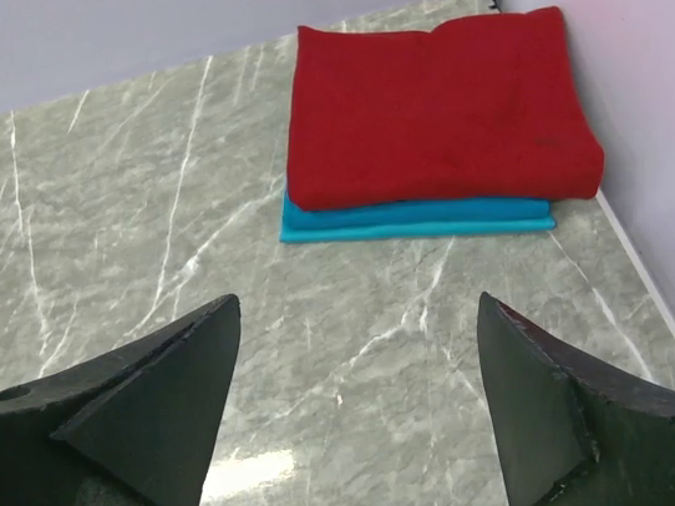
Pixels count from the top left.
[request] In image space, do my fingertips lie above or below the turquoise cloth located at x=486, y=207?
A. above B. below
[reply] B
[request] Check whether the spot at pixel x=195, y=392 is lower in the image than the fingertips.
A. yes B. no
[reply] A
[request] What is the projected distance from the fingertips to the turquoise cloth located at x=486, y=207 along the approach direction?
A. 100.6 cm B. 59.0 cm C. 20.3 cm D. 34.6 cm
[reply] C
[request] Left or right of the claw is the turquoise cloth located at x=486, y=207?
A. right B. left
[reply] A
